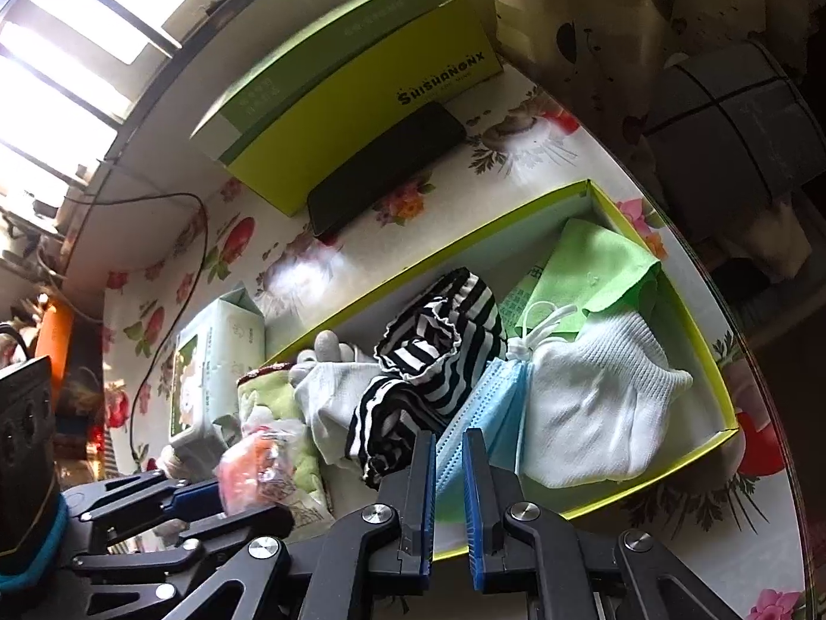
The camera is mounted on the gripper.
The nearer to the camera, of the green cloth located at <594, 267> and the blue face mask located at <496, 402>, is the blue face mask.
Based on the photo, the length of the striped cloth located at <432, 353> is estimated at 10.9 centimetres.
The distance between the lens and the white sock located at <601, 393> is 14.6 centimetres.
